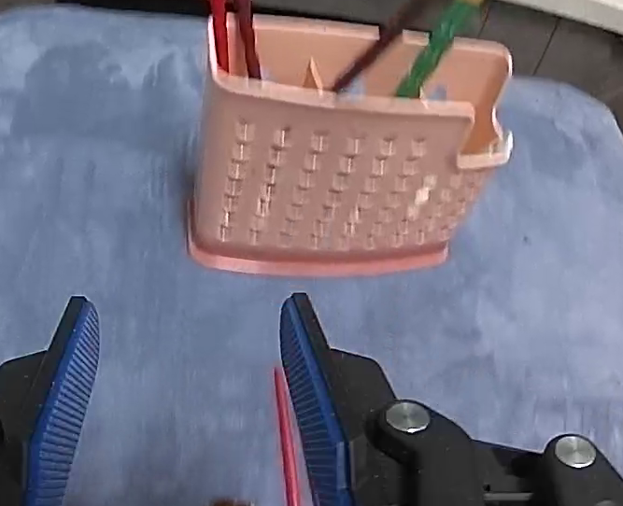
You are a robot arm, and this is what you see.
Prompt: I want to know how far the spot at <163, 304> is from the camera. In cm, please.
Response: 34.0 cm

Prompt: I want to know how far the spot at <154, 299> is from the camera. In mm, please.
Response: 340 mm

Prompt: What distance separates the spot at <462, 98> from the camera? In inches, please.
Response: 14.0 in

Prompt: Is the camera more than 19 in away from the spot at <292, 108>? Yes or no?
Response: No

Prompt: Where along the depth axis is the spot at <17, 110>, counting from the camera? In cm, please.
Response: 39.8 cm

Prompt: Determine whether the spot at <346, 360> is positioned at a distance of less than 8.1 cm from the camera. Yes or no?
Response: No

